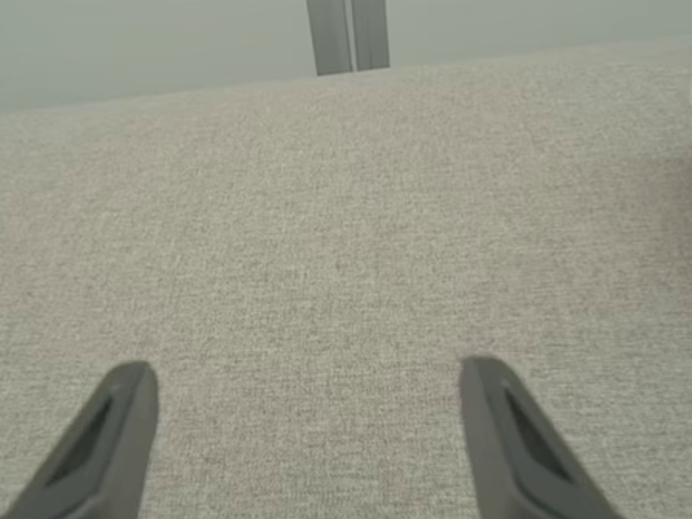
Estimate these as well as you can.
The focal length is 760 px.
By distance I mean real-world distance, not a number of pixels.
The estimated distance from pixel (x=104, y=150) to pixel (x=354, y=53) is 42 cm.
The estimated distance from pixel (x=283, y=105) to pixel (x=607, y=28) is 44 cm.
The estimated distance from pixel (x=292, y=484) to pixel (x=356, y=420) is 3 cm.
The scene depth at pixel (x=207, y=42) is 77 cm.
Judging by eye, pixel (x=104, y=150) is 41 cm from the camera.
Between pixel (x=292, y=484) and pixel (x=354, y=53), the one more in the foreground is pixel (x=292, y=484).
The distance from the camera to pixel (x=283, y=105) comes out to 43 cm.
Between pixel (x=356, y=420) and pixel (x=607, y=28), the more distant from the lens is pixel (x=607, y=28).
